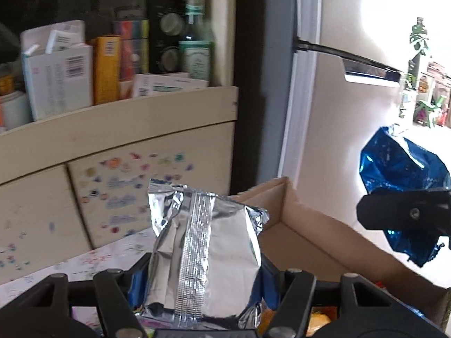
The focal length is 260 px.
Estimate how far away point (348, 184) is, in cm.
57.7
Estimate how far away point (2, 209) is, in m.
0.25
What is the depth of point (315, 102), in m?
0.35
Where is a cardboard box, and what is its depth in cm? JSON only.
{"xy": [300, 237], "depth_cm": 36.5}
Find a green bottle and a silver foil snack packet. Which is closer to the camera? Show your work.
Green bottle: pixel (195, 44), depth ≈ 34.9 cm
Silver foil snack packet: pixel (205, 259), depth ≈ 12.0 cm
Comparison: 12.0 < 34.9
Answer: silver foil snack packet
